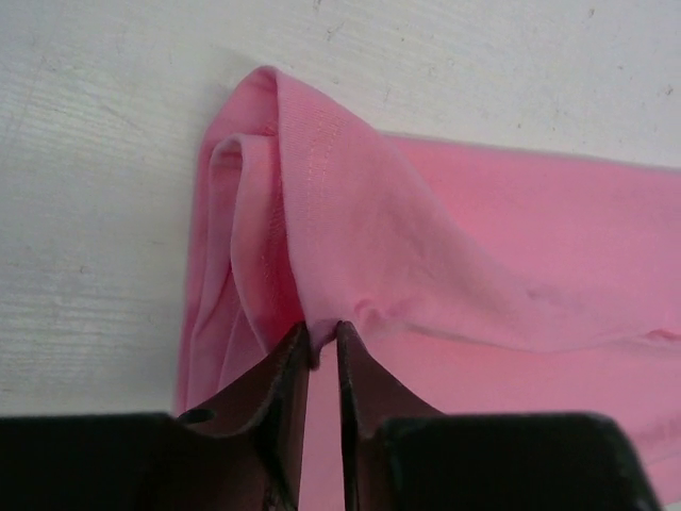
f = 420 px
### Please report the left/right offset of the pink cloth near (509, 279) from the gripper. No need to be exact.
9 cm right, approximately.

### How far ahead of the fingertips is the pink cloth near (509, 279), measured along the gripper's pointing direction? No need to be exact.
Approx. 5 cm.

